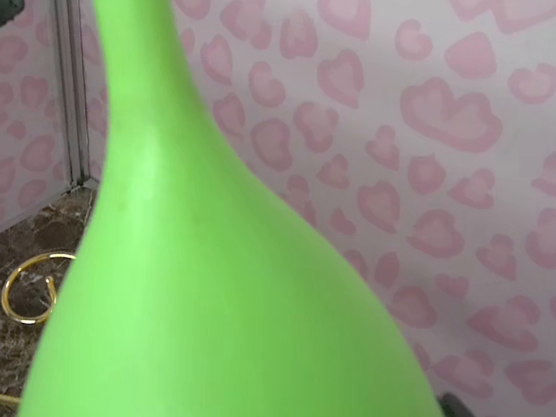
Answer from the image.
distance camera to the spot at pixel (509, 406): 630 millimetres
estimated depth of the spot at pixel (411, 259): 611 millimetres
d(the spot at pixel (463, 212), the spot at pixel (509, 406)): 245 millimetres
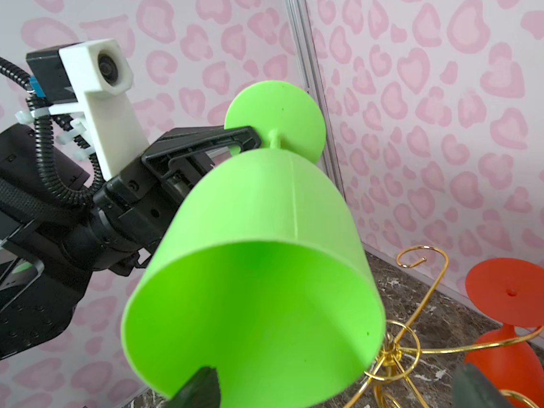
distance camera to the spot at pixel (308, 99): 222 millimetres
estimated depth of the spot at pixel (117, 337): 774 millimetres
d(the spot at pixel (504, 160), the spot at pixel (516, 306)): 337 millimetres
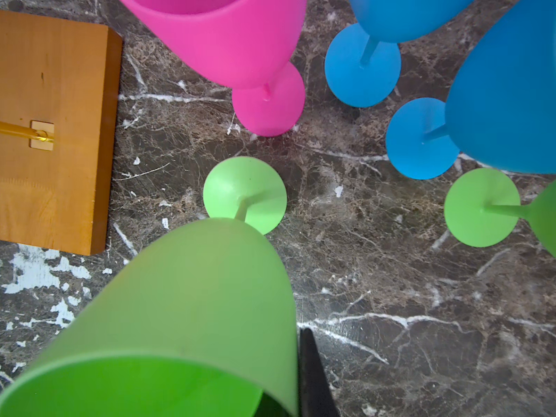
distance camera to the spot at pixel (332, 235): 243 millimetres
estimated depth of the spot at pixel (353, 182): 237 millimetres
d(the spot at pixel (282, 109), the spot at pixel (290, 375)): 220 millimetres
